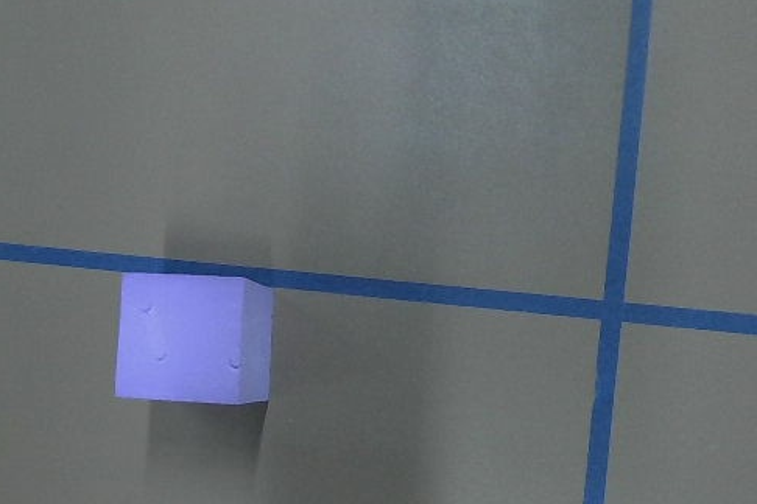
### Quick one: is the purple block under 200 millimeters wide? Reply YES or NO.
YES

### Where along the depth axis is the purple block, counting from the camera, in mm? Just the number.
341

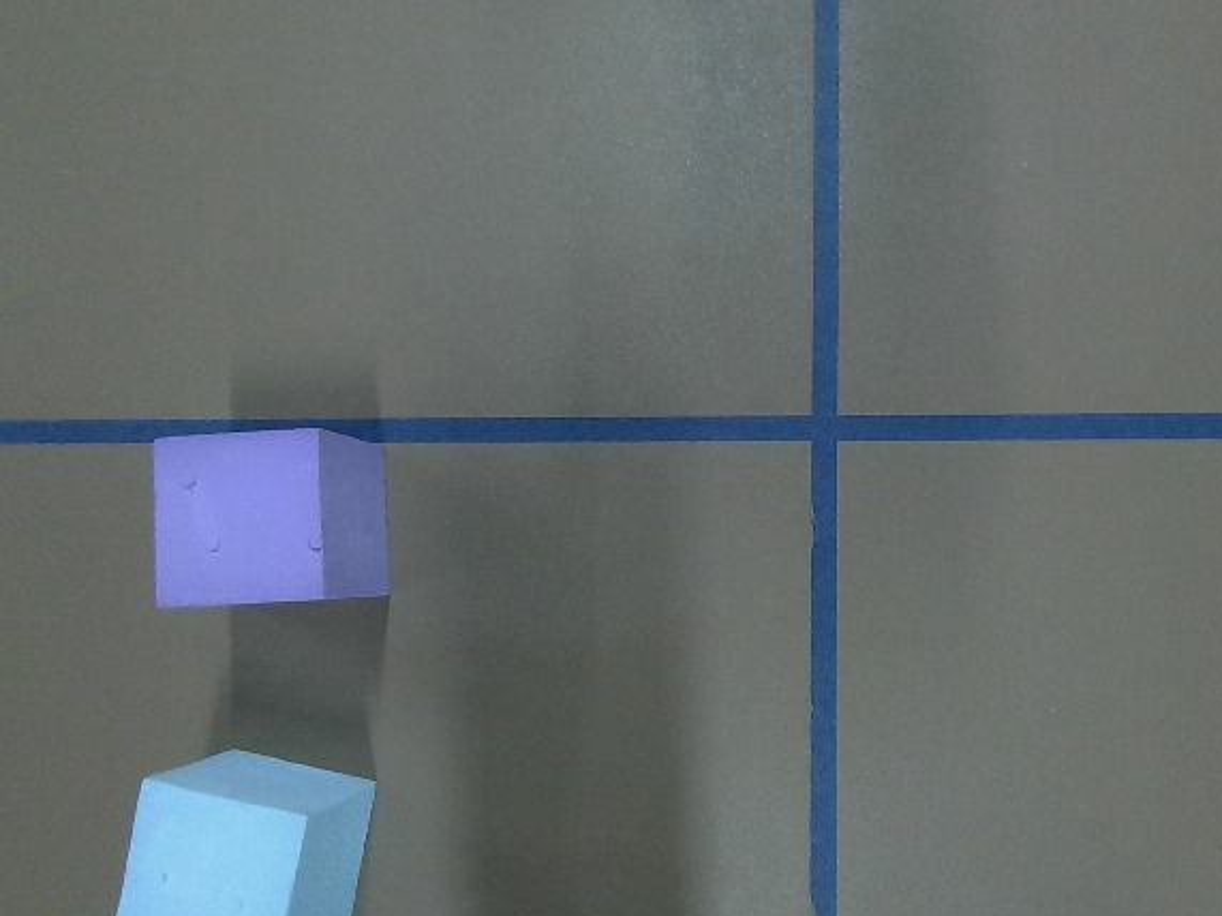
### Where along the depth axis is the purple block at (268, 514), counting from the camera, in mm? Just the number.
344

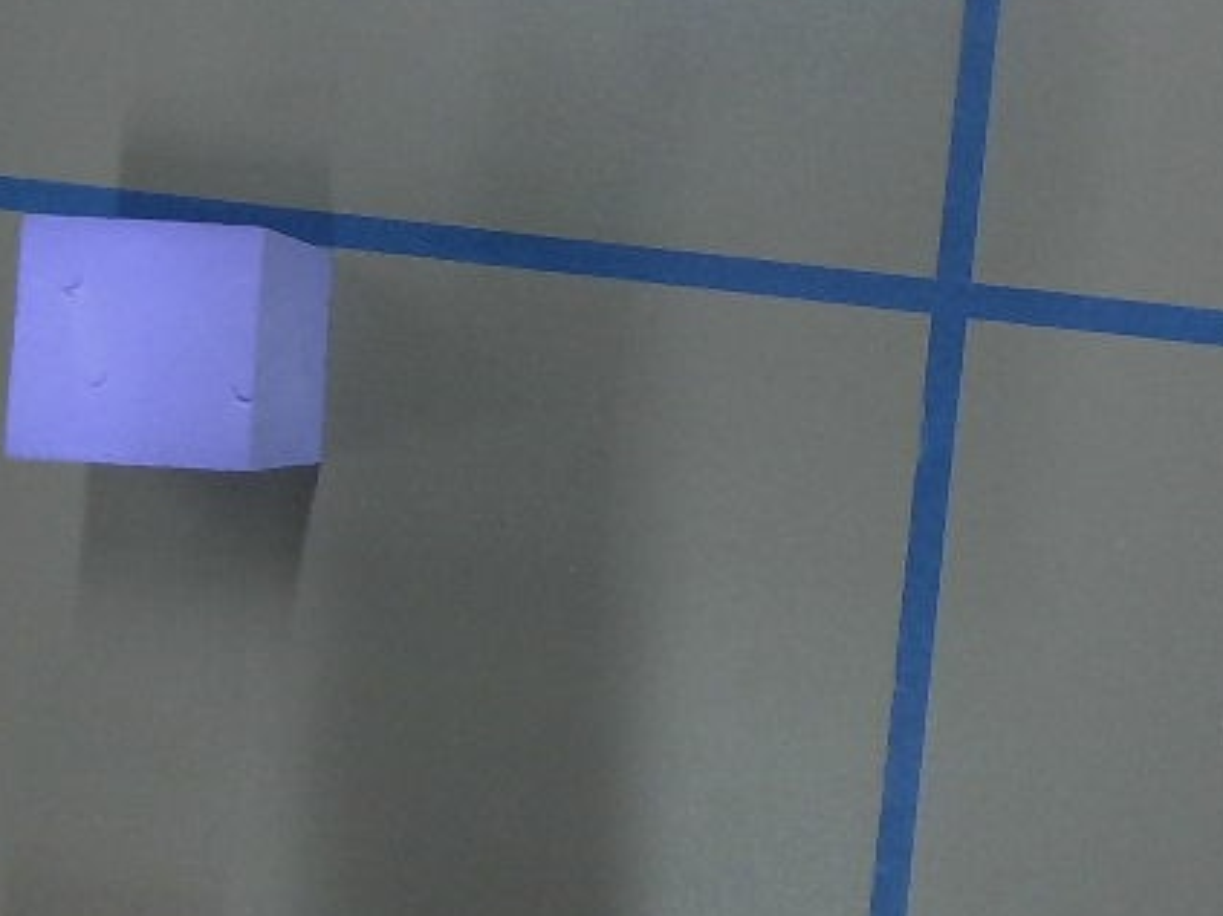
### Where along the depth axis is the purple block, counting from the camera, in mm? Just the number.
327

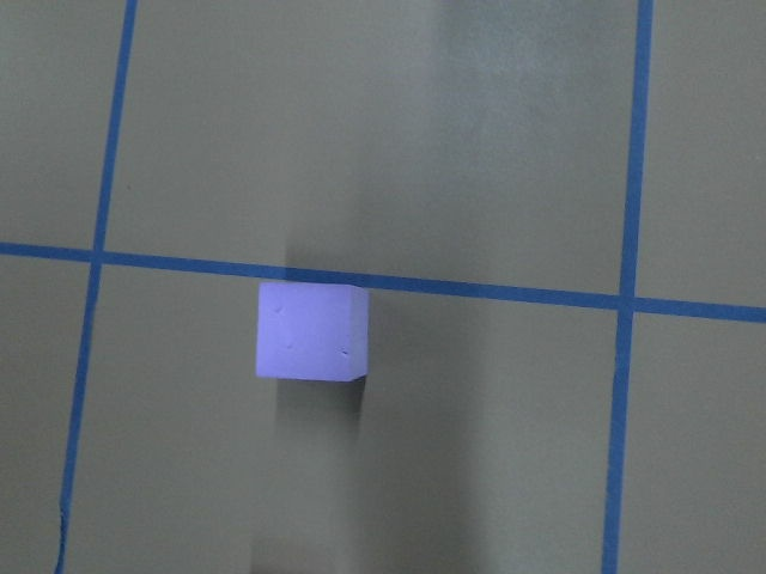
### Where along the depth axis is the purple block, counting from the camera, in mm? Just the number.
387

